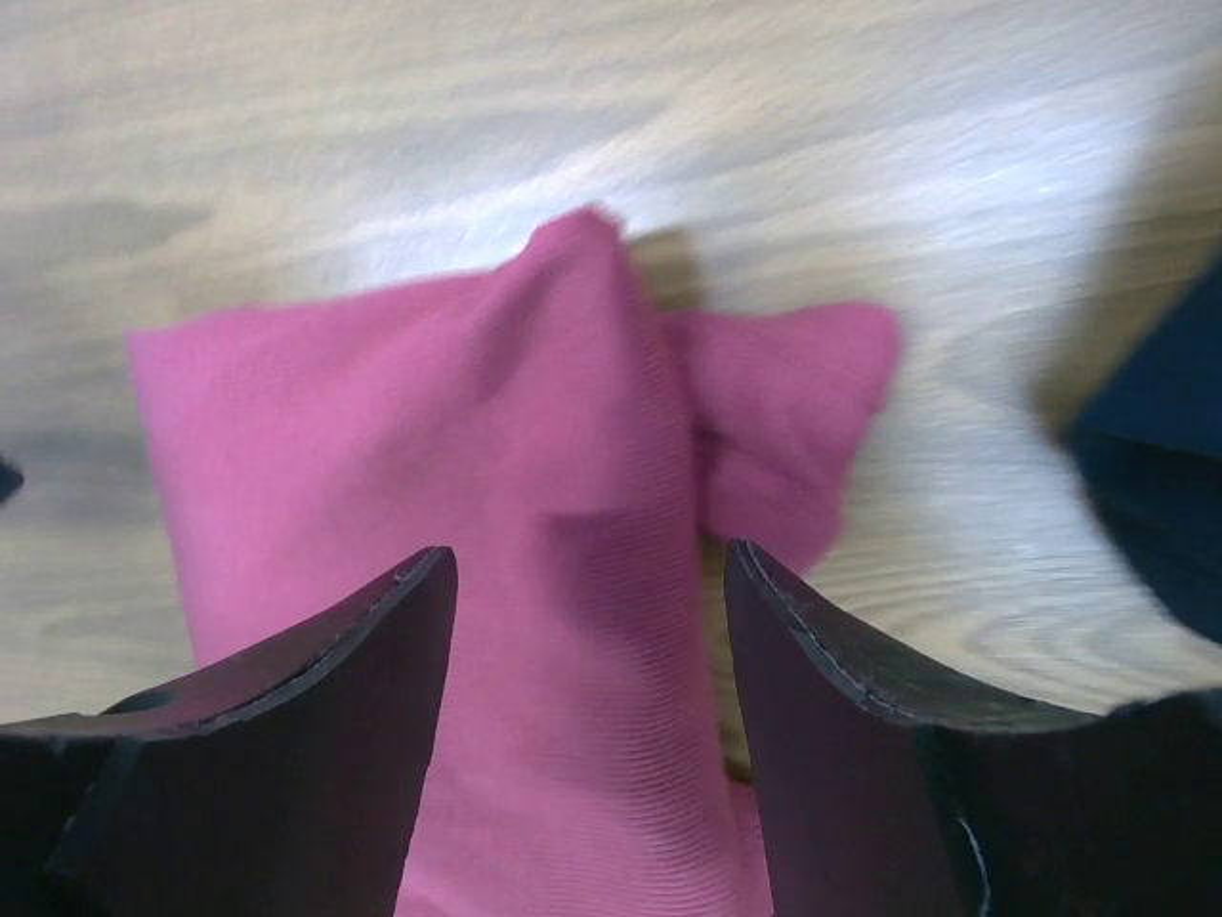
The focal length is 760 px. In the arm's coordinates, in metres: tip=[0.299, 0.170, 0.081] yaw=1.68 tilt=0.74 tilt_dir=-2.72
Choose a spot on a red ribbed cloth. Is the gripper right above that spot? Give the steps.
Red ribbed cloth: at (510, 415)
Going straight down, the gripper lands at: (610, 539)
Gap right in the image ≈ -0.024 m
Gap up in the image ≈ 0.026 m
Image right, in the arm's axes = (cos(yaw), sin(yaw)) = (cos(1.68), sin(1.68)) = (-0.109, 0.994)
Image up, in the arm's axes = (-sin(yaw), cos(yaw)) = (-0.994, -0.109)
Move = gap right × image right + gap up × image up = -0.024 × (-0.109, 0.994) + 0.026 × (-0.994, -0.109) = (-0.023, -0.027) m
Goal = tip + move = (0.299, 0.170) + (-0.023, -0.027) = (0.276, 0.143) m
Length of the move = √((-0.023)² + (-0.027)²) = 0.035 m
Lined up (within 0.02 m)? 0.035 ≥ 0.02, so no
